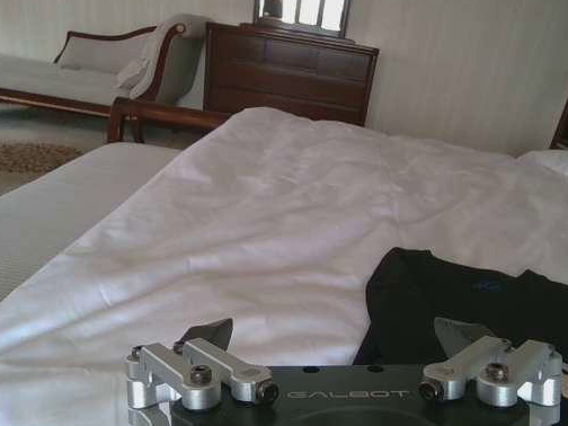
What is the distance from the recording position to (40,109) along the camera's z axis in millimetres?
3672

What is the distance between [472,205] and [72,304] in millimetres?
828

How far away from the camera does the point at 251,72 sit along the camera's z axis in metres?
3.054

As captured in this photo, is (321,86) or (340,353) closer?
(340,353)

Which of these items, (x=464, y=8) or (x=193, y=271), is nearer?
(x=193, y=271)

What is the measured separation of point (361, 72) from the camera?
9.812ft

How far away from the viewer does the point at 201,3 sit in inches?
132.86

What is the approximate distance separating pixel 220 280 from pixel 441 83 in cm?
331.0

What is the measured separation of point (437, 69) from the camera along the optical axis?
3358 millimetres

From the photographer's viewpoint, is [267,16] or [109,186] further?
[267,16]

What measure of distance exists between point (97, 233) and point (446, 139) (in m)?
3.381

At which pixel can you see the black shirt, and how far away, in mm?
(511, 309), 584 mm

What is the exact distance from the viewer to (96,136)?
10.563ft

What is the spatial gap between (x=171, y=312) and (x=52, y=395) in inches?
5.34

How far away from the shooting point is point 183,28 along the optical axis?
108.26 inches

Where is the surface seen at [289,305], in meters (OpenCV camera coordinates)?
(0.006, 0.107, 0.510)

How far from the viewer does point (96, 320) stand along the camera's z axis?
446 mm

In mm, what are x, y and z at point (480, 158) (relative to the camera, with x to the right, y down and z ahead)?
(659, -183, 1453)
